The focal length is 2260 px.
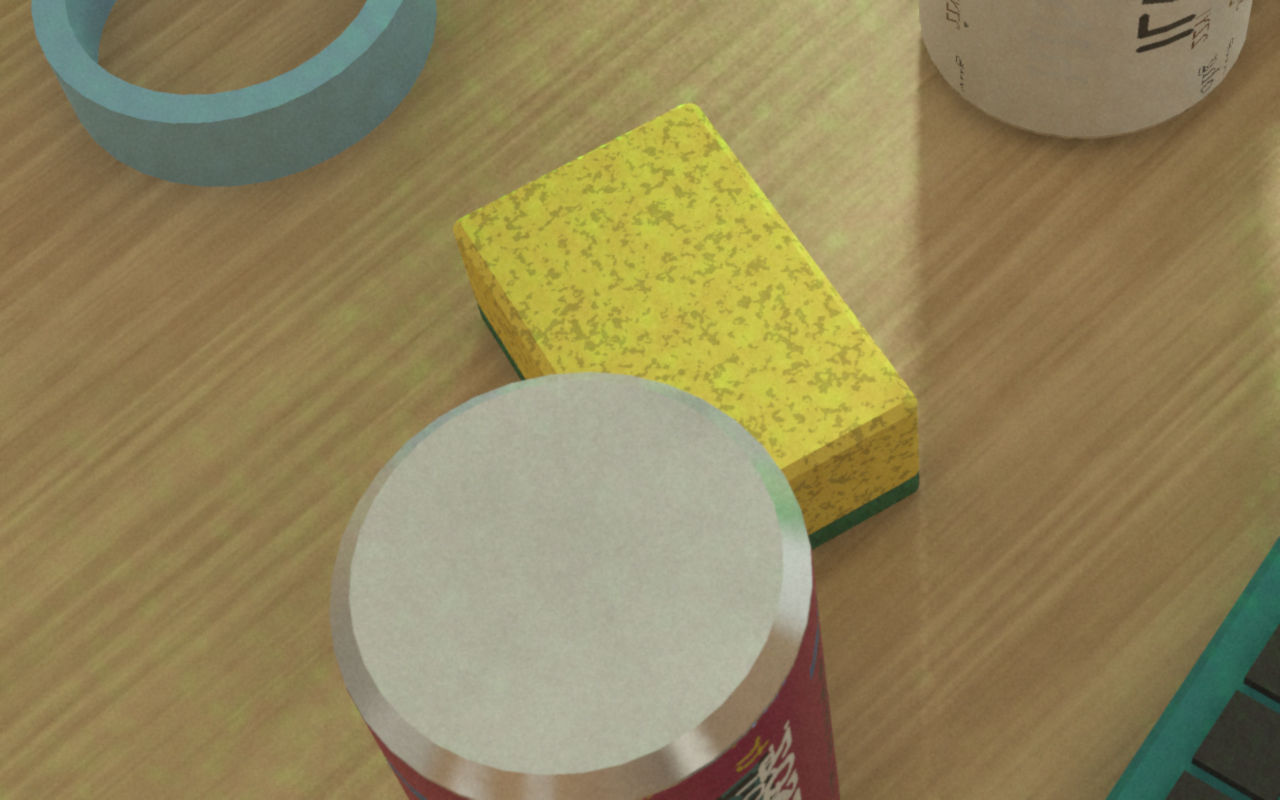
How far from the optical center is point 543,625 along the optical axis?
1.101ft

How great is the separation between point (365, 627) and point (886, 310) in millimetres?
184

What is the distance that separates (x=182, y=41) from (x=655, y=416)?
0.808ft

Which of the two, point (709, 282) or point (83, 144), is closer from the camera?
point (709, 282)

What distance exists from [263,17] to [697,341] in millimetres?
168

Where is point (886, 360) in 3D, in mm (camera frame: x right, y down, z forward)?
(48, -8, 441)

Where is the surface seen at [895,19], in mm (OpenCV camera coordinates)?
(60, -89, 528)

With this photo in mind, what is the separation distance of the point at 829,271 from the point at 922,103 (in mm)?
50

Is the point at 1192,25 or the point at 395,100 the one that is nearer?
the point at 1192,25

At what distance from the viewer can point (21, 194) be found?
53.2cm

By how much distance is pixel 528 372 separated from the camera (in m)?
0.47

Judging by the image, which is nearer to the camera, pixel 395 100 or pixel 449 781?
pixel 449 781

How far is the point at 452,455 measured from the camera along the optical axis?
35.2 centimetres

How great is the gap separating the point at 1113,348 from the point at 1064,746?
0.297ft

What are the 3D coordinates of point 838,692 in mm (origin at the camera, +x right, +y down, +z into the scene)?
(39, 57, 443)

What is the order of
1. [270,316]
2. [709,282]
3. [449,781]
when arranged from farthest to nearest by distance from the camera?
1. [270,316]
2. [709,282]
3. [449,781]

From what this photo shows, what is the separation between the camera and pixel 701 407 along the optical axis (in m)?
0.35

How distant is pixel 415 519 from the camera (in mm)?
347

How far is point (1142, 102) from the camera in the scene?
1.606 ft

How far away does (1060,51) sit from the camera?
0.47 metres

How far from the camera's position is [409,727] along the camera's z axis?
12.99 inches

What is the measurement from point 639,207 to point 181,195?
123 millimetres

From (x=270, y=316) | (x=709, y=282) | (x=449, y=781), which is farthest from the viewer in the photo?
(x=270, y=316)
